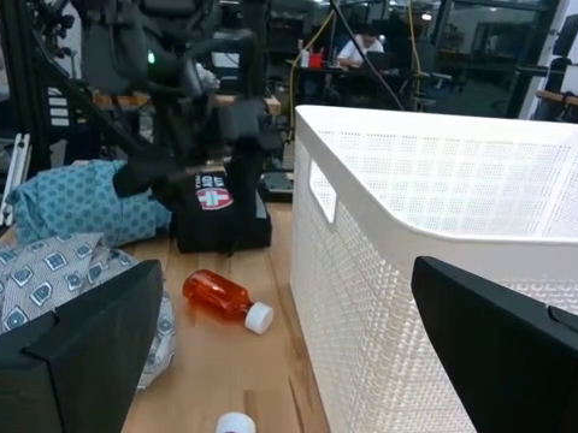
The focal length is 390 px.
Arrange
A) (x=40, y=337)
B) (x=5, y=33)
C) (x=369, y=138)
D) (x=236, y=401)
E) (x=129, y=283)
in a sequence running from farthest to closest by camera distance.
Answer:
(x=5, y=33) > (x=369, y=138) > (x=236, y=401) > (x=129, y=283) > (x=40, y=337)

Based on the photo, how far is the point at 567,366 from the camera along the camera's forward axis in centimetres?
6.5

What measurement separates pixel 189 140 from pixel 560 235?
1.510 ft

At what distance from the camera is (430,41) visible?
177.80 inches

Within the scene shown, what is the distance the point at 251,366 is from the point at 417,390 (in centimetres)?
18.8

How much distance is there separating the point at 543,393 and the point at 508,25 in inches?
220.62

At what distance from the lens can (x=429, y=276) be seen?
10.3 cm

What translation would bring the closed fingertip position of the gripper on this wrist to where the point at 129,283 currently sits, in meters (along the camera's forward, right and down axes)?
(-0.024, -0.039, -0.003)

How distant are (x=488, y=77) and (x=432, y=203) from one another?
5050 mm

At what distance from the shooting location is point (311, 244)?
1.186 feet

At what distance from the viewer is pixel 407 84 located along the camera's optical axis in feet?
13.112

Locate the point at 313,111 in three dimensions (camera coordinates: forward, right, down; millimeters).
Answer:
(420, 25, -112)

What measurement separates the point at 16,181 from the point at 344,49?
352.6cm

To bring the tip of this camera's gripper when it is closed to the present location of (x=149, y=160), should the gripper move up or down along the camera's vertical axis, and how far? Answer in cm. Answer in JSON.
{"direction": "up", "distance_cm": 6.8}

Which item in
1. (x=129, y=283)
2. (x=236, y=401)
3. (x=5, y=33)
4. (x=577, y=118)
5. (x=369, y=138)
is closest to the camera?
(x=129, y=283)

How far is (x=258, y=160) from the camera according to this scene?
0.434 m

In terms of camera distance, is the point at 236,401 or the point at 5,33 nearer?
the point at 236,401

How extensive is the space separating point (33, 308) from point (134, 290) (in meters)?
0.250

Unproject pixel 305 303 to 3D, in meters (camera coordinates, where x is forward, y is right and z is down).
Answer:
(0.402, 0.016, 0.088)

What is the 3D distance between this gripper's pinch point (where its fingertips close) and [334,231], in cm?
17.9

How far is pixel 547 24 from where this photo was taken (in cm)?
467.0

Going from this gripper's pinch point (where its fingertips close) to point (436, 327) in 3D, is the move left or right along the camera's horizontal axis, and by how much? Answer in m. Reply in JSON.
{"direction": "right", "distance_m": 0.034}

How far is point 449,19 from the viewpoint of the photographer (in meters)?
4.463

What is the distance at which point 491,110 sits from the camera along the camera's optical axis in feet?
16.004

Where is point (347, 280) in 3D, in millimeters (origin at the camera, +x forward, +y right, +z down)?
(263, 38, 42)

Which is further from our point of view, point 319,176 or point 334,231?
point 319,176

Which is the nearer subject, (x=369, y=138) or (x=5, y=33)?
(x=369, y=138)
